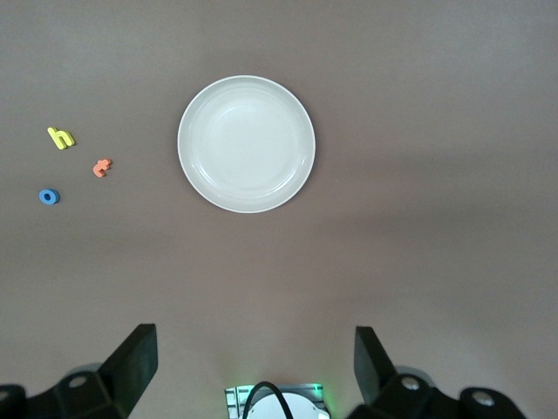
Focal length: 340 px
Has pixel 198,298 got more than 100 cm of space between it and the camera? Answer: no
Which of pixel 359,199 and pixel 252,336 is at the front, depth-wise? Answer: Pixel 359,199 is closest.
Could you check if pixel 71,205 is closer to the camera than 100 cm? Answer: yes
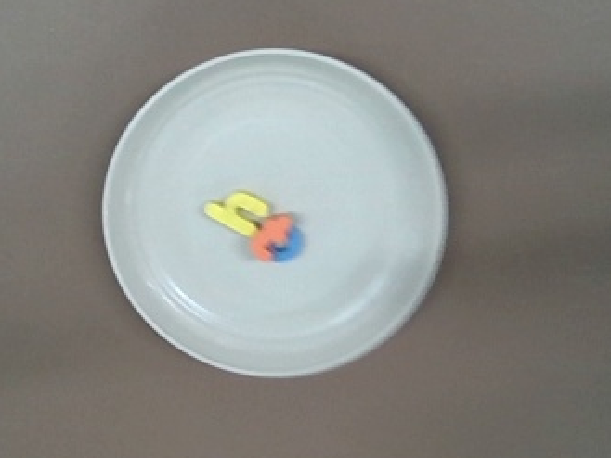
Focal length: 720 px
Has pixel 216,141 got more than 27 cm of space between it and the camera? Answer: yes
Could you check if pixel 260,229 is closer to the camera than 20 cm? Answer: no
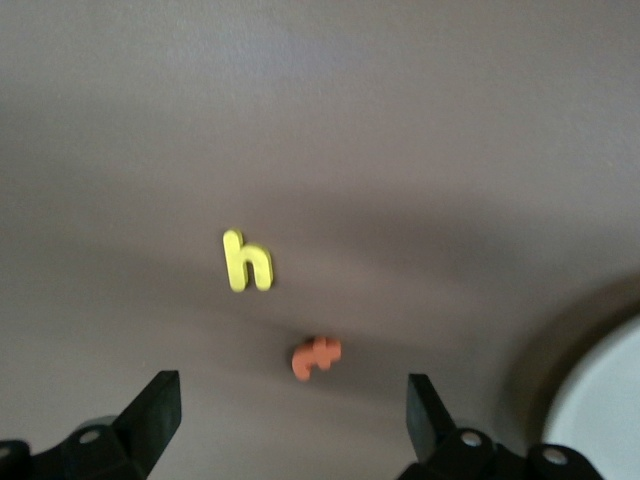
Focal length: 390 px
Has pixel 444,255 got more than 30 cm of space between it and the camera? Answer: no
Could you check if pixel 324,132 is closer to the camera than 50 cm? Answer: yes
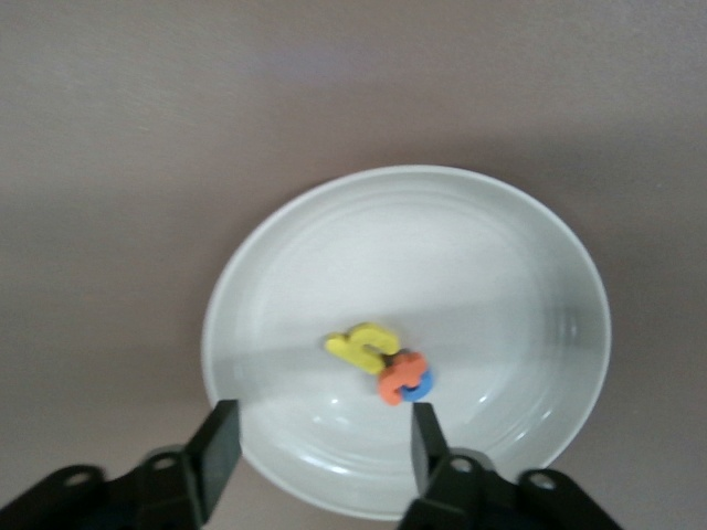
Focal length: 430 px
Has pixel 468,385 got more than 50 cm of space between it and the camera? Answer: no
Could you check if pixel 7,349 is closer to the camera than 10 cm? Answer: no
